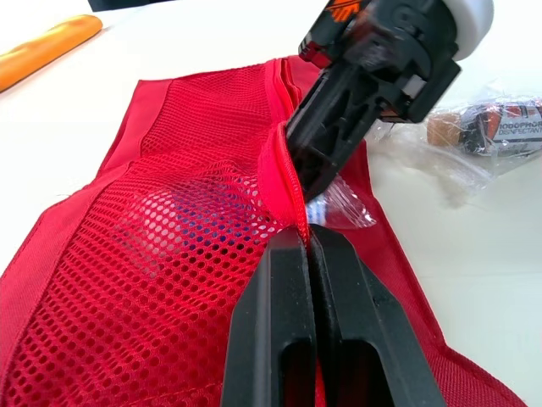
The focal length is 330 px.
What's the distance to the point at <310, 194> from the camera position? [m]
0.151 m
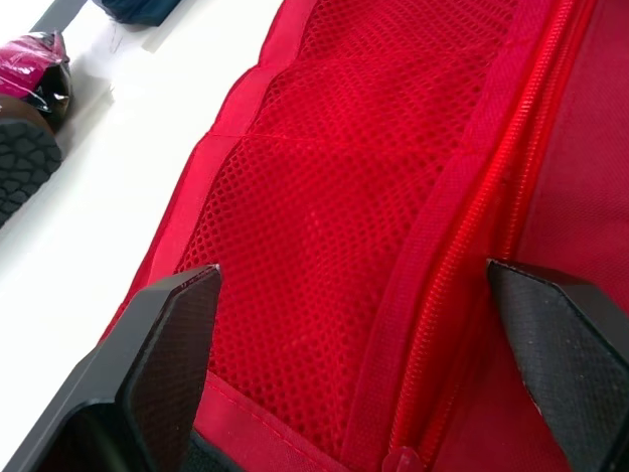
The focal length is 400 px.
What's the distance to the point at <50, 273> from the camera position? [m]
0.205 m
